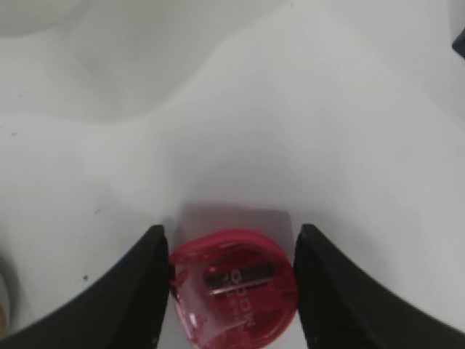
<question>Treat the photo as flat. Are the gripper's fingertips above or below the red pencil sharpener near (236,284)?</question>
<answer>Above.</answer>
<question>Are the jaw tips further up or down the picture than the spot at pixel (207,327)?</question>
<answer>Up.</answer>
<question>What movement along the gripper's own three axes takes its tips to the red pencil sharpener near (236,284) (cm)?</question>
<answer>0.1 centimetres to the right; 0.5 centimetres down; 1.8 centimetres back.</answer>
